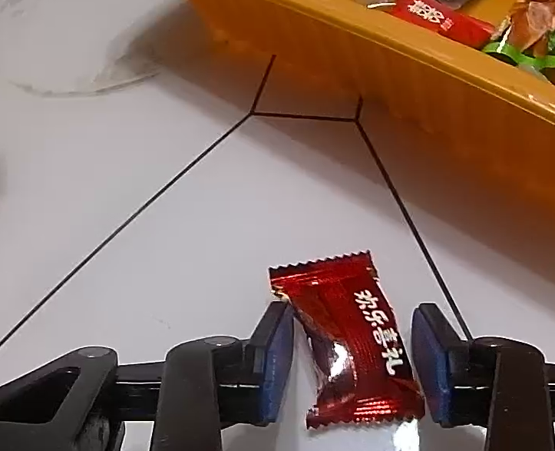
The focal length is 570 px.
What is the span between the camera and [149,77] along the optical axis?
0.267m

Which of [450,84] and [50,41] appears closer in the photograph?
[450,84]

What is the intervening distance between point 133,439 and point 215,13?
18.1 cm

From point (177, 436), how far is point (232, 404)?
0.075 feet

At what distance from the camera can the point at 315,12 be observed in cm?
16.5

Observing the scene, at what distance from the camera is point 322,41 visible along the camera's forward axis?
0.200m

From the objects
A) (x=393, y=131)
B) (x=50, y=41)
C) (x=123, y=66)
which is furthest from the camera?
(x=50, y=41)

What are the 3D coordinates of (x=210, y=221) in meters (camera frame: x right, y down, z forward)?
(-0.025, -0.001, 0.214)

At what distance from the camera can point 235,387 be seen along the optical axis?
92 millimetres

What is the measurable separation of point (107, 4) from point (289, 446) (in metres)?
0.268

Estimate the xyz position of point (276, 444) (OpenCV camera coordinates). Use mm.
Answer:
(-2, 66, 164)

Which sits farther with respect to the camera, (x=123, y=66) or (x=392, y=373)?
(x=123, y=66)

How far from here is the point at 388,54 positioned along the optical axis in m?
0.177

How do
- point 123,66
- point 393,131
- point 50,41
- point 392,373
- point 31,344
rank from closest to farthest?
point 392,373 → point 31,344 → point 393,131 → point 123,66 → point 50,41

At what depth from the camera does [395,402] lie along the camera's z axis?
0.151 meters

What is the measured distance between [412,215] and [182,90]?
0.405 feet

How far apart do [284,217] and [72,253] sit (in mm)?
86

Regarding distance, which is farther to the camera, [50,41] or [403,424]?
[50,41]

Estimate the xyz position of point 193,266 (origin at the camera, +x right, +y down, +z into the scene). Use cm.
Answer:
(-3.0, 1.5, 20.5)

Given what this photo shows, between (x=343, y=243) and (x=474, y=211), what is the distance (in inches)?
1.88

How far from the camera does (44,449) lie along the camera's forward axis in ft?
0.212

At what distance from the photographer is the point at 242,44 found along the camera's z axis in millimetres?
265

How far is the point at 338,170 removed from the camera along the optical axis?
0.709ft
